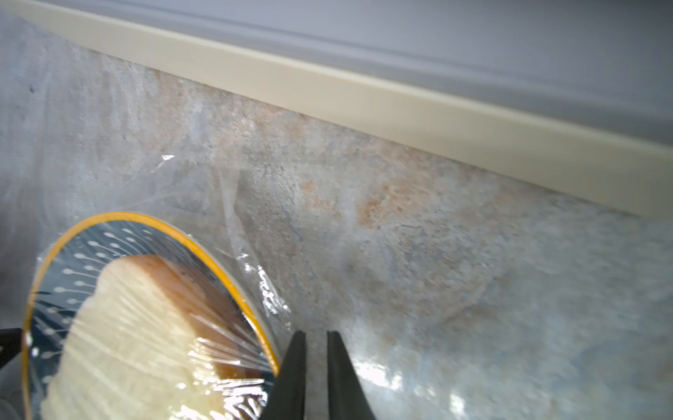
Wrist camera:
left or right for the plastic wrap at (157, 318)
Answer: left
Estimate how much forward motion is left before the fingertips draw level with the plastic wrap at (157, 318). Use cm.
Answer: 1.5 cm
